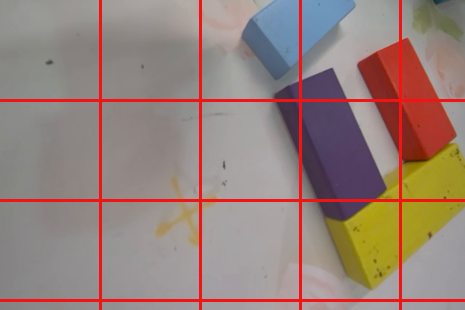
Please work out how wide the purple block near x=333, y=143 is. 31 mm
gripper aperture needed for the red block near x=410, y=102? 33 mm
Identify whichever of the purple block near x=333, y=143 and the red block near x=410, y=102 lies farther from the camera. the red block
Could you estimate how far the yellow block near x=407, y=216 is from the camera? 112 mm
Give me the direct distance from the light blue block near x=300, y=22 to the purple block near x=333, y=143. 56 mm
